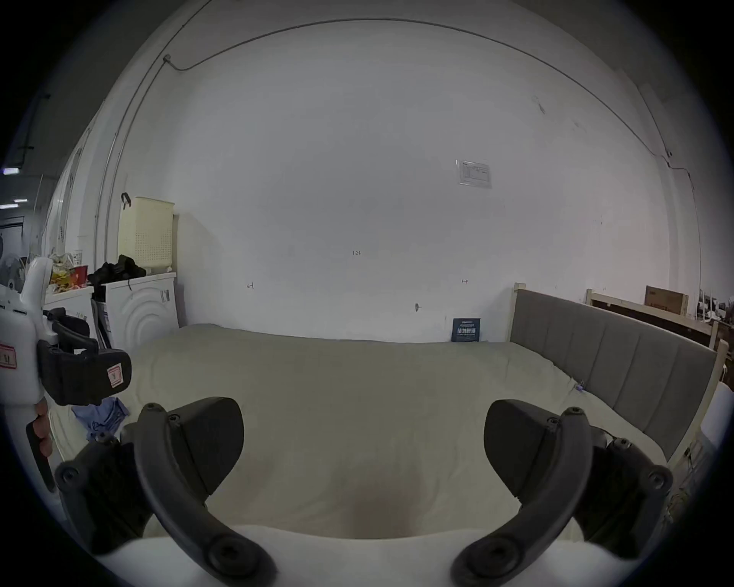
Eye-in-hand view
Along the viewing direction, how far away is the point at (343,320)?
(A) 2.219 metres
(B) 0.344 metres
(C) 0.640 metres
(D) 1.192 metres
(D)

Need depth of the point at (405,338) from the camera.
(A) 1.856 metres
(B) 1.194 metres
(B)

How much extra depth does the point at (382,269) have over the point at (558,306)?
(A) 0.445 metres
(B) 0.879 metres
(A)

